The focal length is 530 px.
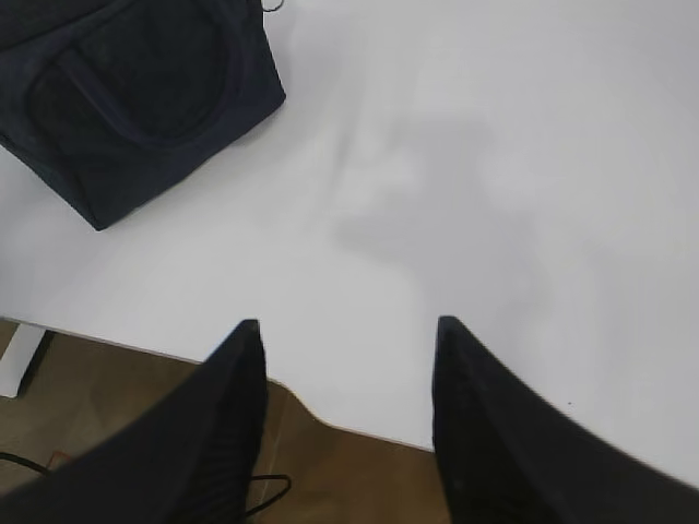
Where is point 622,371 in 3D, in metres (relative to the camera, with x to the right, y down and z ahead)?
(0.225, 0.107, 0.449)

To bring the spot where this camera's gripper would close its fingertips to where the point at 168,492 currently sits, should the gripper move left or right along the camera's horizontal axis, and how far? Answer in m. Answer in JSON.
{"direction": "left", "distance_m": 0.020}

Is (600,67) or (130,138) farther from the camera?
(600,67)

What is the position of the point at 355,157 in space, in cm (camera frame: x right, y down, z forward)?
(0.4, -8.5, 53.9)

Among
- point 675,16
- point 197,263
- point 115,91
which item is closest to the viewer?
point 115,91

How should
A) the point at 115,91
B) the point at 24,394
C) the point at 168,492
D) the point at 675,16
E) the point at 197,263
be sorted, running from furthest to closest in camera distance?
1. the point at 24,394
2. the point at 675,16
3. the point at 197,263
4. the point at 115,91
5. the point at 168,492

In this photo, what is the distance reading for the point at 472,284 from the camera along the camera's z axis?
48.1cm

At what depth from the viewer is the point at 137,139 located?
43.6cm

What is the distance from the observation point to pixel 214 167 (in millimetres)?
529

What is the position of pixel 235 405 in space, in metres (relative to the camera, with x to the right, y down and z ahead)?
(-0.020, 0.028, 0.093)

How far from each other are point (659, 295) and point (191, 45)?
1.455ft

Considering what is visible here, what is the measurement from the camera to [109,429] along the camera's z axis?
1.132m

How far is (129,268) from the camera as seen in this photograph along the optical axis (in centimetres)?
47.9

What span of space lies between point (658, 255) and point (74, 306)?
522 mm

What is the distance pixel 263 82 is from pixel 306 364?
267mm

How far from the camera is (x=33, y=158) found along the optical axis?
0.420 meters

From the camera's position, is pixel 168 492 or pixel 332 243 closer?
pixel 168 492

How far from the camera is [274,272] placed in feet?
1.577

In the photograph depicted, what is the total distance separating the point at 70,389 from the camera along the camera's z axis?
3.819 feet

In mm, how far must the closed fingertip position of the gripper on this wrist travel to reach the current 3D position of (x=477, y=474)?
41

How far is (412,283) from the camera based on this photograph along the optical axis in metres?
0.480

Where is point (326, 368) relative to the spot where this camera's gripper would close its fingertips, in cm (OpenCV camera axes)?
(-2.0, 7.9, 32.3)

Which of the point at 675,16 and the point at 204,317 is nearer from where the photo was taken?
the point at 204,317

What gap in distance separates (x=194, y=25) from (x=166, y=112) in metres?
0.070

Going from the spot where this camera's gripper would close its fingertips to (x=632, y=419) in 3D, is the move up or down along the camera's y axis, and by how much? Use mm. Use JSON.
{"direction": "down", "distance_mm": 116}

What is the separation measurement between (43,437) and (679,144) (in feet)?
4.051

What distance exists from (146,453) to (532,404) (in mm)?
57
